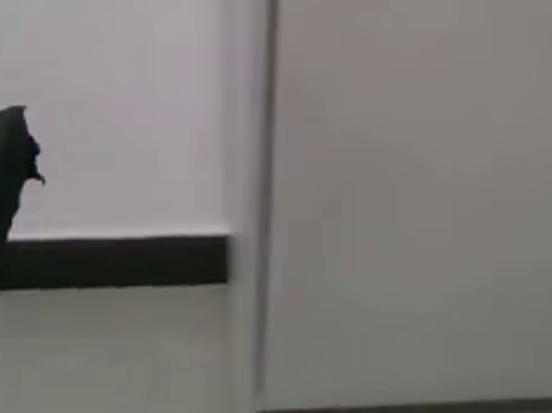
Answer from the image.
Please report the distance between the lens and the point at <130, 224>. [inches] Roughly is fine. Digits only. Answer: 34
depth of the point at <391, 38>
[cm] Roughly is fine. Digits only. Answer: 43
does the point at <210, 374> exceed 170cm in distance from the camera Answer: No
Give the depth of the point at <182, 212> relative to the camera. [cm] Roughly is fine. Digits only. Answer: 88
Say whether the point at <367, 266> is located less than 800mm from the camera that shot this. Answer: Yes
